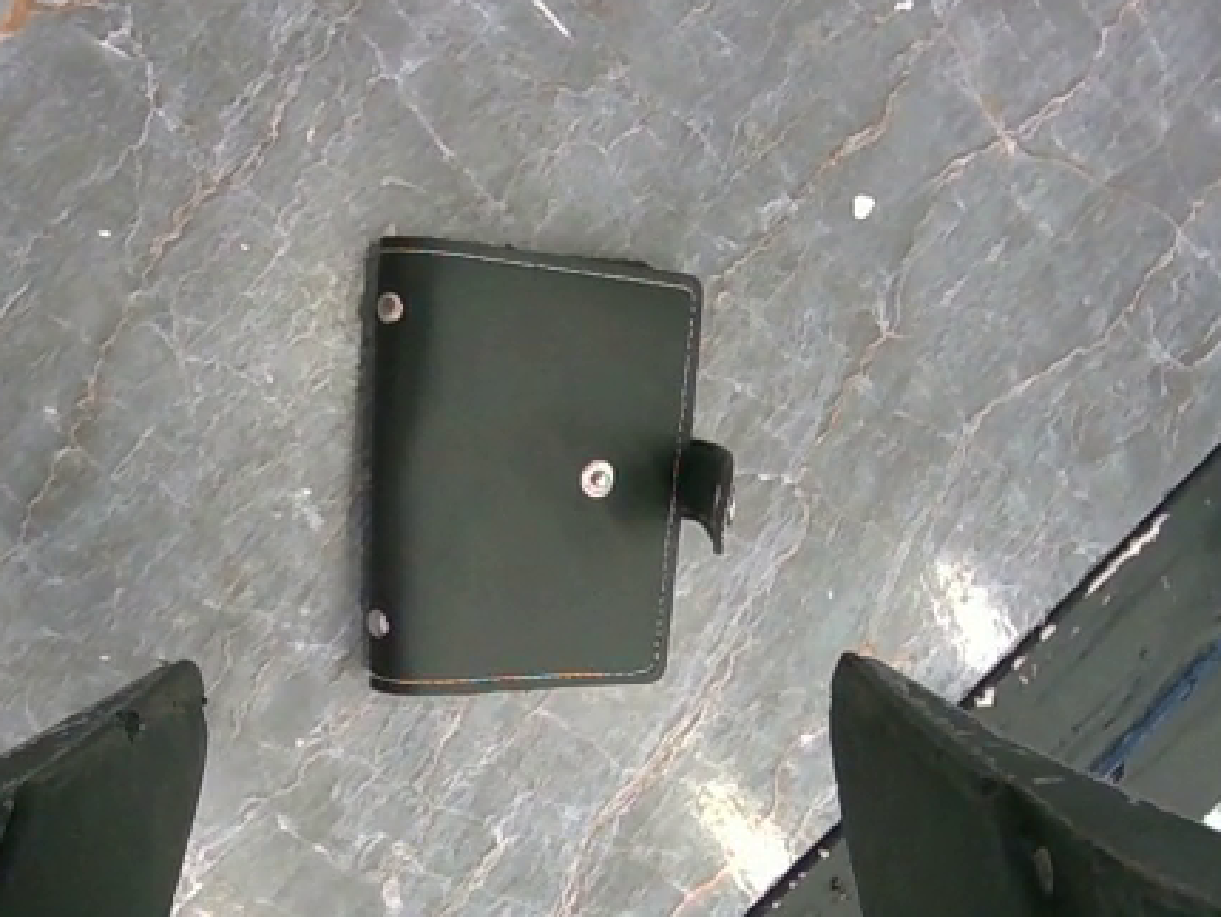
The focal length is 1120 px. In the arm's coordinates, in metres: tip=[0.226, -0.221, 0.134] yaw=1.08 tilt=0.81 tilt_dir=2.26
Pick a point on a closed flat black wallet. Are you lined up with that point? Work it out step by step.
Closed flat black wallet: pixel (538, 464)
Going straight down, the gripper lands at: (323, 564)
Error right in the image ≈ 0.049 m
Error up in the image ≈ 0.023 m
Image right, in the arm's axes = (cos(yaw), sin(yaw)) = (cos(1.08), sin(1.08)) = (0.471, 0.882)
Image up, in the arm's axes = (-sin(yaw), cos(yaw)) = (-0.882, 0.471)
Move = error right · image right + error up · image up = 0.049 · (0.471, 0.882) + 0.023 · (-0.882, 0.471) = (0.003, 0.054) m
Goal = tip + move = (0.226, -0.221) + (0.003, 0.054) = (0.229, -0.167) m
Length of the move = √(0.003² + 0.054²) = 0.054 m
Lined up (within 0.02 m)? 0.054 ≥ 0.02, so no
